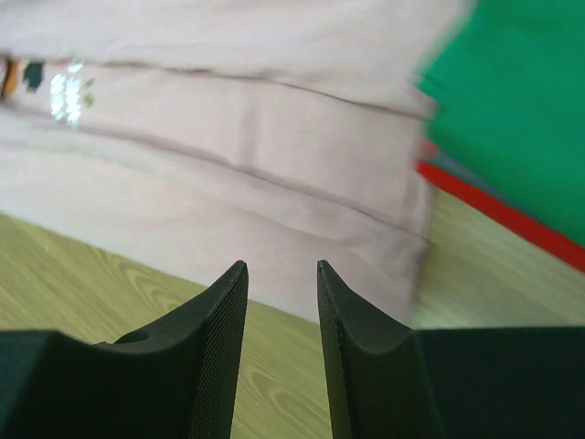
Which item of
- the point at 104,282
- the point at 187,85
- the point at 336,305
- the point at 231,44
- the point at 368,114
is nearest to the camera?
the point at 336,305

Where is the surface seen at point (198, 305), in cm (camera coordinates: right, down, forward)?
(-2.6, 2.3, 9.7)

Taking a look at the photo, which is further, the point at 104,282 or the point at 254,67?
the point at 104,282

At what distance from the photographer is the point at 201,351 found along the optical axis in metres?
0.077

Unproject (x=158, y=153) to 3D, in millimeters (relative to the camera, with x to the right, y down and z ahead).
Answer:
(-106, -53, 277)

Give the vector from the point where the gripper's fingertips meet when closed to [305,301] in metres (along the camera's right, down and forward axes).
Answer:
(0.013, 0.035, 0.095)

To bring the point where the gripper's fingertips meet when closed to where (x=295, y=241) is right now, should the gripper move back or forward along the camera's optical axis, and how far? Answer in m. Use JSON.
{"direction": "forward", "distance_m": 0.093}

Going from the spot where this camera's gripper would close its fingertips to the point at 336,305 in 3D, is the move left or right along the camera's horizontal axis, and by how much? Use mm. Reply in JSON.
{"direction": "right", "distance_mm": 17}

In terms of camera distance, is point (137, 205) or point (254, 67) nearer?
point (254, 67)

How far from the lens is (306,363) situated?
0.824ft

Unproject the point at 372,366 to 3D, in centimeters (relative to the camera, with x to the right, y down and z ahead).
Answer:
(1.0, 1.8, 4.5)

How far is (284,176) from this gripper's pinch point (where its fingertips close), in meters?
0.103

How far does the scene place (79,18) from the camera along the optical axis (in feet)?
0.945

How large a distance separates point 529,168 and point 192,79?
0.219 meters

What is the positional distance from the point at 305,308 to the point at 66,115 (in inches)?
10.48

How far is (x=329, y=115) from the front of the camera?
8.78 inches

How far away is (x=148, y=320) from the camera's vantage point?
0.998ft

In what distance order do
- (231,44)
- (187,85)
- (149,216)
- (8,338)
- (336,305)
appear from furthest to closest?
(149,216)
(187,85)
(231,44)
(336,305)
(8,338)

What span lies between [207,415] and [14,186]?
37.8 centimetres

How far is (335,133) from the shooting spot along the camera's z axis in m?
0.223

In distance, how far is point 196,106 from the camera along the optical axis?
258mm

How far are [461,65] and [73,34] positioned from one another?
30.4 centimetres

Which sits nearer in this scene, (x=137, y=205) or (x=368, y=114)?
(x=368, y=114)

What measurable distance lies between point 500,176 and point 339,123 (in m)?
0.104

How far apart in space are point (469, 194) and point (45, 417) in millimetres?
189

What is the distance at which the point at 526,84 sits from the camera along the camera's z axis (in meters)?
0.137

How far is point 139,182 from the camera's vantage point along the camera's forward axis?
0.942 feet
